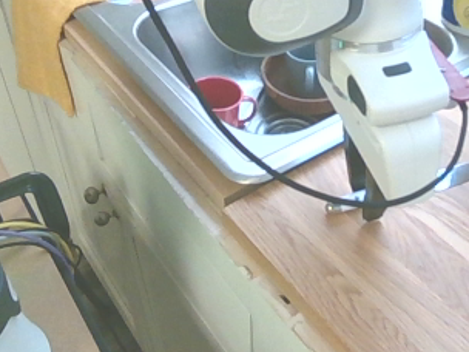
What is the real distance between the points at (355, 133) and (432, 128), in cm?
9.6
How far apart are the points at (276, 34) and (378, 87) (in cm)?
9.1
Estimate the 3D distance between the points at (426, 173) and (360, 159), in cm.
15.4
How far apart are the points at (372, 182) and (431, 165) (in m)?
0.09
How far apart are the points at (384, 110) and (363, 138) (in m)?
0.08
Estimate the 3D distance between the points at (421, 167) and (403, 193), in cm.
2.6
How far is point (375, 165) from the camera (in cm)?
49.4
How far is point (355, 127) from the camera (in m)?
0.53
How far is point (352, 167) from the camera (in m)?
0.62
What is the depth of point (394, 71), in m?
0.45
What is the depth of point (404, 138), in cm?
44.8
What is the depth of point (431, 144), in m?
0.45
